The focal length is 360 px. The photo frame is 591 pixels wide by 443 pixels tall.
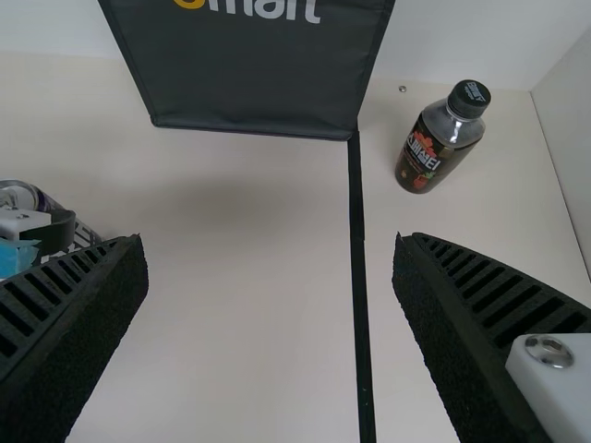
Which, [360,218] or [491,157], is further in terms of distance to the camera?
[491,157]

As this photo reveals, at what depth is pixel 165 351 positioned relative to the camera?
1.309 feet

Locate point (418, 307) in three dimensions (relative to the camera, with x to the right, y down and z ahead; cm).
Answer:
(3.2, 2.3, 9.5)

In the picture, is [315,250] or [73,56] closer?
[315,250]

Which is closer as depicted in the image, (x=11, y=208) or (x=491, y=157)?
(x=11, y=208)

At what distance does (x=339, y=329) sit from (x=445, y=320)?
36.0 cm

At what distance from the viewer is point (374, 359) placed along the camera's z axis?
410 mm

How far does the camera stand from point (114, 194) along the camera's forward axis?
1.560 ft

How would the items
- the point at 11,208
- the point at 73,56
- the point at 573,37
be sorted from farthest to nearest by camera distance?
1. the point at 73,56
2. the point at 573,37
3. the point at 11,208

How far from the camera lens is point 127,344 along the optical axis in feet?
1.309

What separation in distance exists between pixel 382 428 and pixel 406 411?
33 mm

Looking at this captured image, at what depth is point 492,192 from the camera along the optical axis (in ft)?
1.697

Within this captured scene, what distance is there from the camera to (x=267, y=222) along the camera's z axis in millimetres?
473

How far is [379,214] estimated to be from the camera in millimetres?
490

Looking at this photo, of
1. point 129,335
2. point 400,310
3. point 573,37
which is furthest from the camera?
point 573,37

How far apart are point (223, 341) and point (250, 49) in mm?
331

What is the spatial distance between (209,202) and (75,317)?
16.23 inches

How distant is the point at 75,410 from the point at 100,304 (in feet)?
0.073

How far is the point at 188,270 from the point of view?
439 mm

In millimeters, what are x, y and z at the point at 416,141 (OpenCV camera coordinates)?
(144, -96, 435)

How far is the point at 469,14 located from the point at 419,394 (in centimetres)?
49.4

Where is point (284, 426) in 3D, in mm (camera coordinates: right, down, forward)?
(-12, 215, 376)

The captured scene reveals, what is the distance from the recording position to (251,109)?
0.493 m
